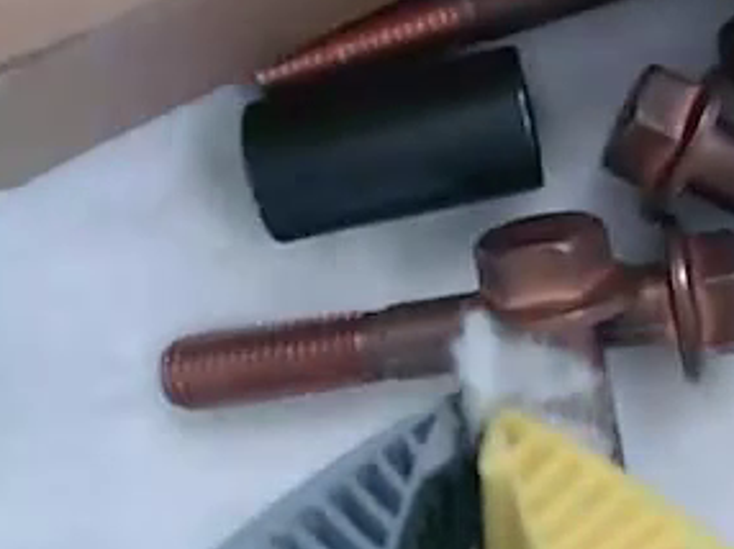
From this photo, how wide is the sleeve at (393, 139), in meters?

0.021 m.

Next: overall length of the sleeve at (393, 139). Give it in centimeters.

3.7 cm.

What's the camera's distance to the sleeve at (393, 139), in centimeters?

14.6 cm.

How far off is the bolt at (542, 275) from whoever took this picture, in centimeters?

14.3 cm.

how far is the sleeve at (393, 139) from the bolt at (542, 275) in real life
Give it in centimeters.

2.6 cm.

